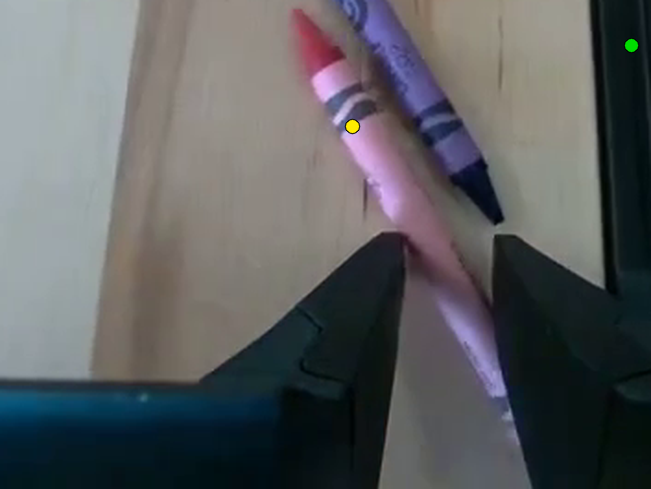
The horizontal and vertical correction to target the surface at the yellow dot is 1 inch to the left and 1 inch up.
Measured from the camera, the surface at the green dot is 5 inches away.
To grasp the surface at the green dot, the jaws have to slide right.
